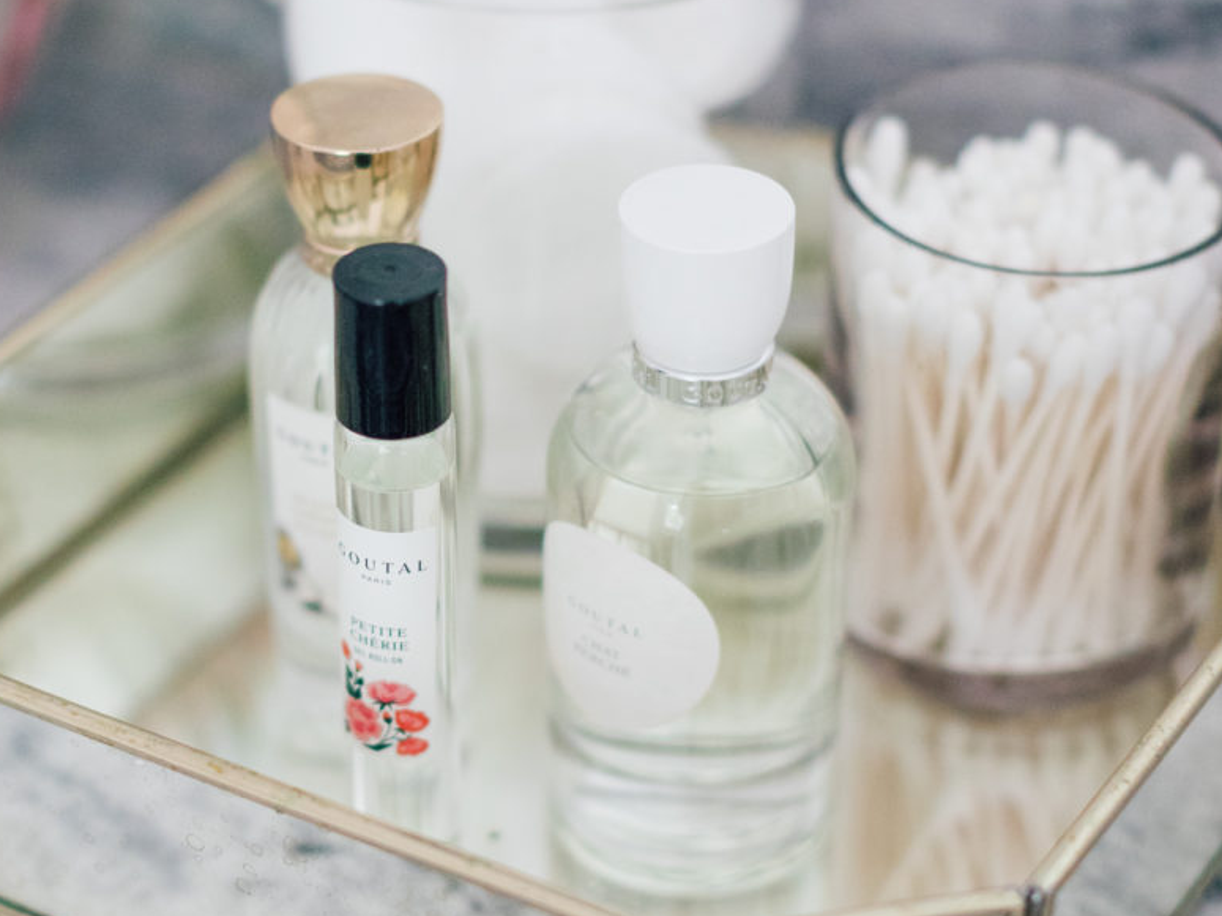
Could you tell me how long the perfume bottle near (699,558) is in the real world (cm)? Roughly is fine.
12 cm.
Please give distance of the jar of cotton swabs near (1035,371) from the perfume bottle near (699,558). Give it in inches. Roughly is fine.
3 in.
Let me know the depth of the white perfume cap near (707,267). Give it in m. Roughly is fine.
0.61 m.
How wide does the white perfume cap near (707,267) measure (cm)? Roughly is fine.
3 cm.
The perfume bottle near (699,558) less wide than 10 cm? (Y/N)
Y.
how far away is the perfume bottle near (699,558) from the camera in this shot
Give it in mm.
647 mm.
